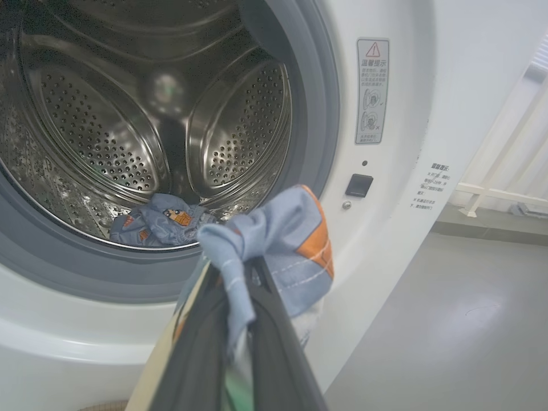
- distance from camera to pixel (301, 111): 24.3 centimetres
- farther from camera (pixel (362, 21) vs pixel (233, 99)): Pixel (233, 99)
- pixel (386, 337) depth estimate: 75.4 centimetres
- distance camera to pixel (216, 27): 46.1 centimetres
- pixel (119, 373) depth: 30.8 centimetres
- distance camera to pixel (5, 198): 24.1 centimetres
